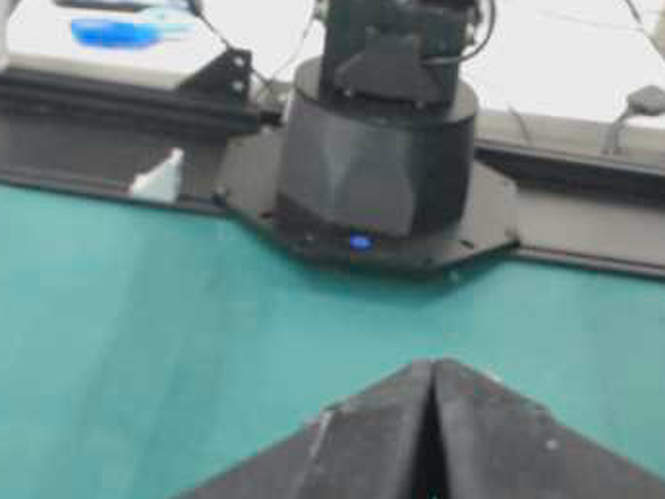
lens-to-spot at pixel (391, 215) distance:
767mm.
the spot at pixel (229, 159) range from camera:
861mm.
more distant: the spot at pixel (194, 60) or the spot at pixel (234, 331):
The spot at pixel (194, 60).
